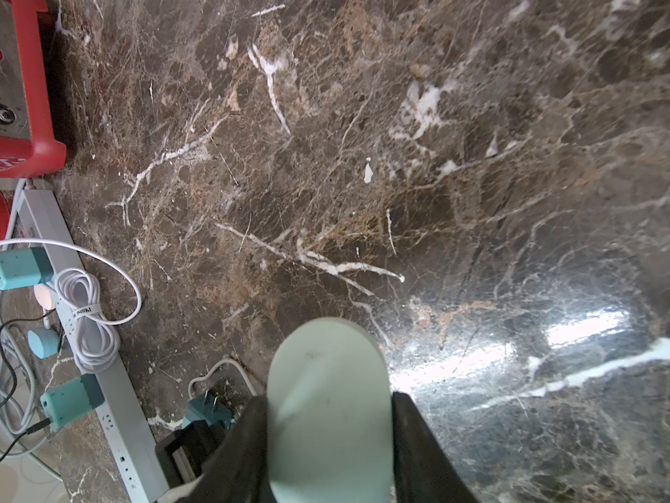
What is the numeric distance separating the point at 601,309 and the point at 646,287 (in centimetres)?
1.9

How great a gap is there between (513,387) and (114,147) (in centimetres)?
42.3

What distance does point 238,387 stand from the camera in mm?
276

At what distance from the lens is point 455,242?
0.167m

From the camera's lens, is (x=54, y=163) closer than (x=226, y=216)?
No

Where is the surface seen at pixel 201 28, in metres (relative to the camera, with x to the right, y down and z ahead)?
(-0.111, -0.173, 0.230)

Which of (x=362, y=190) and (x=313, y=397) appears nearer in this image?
(x=313, y=397)

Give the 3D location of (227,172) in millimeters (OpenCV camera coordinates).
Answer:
(-93, -63, 240)

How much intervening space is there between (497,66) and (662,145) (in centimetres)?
7.7

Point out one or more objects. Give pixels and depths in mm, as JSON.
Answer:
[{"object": "pale green oval case", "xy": [328, 392], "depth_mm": 86}, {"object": "loose teal adapter", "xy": [206, 411], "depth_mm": 275}]

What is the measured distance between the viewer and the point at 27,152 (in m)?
0.315

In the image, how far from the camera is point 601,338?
0.469 ft

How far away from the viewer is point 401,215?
0.178 m

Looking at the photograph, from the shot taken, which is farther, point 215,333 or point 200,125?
point 215,333

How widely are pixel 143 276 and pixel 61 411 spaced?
0.166 m

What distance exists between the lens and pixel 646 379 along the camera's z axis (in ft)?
0.451

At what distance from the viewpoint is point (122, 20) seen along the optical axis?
0.901ft

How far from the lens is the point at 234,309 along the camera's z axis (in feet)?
0.858
